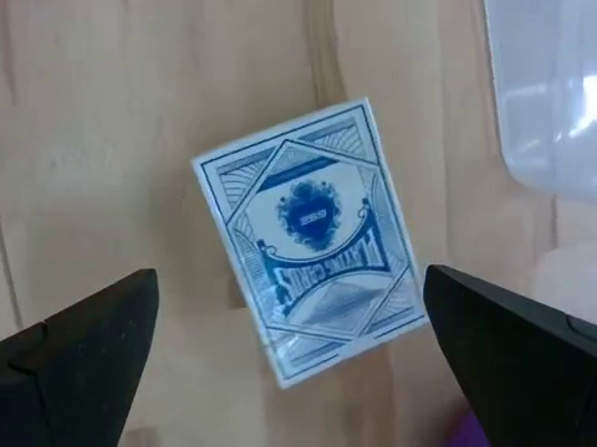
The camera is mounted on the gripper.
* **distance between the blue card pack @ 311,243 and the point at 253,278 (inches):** 1.0
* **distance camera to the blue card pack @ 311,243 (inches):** 5.8
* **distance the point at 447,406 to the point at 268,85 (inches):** 6.6
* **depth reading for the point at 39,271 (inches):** 5.5
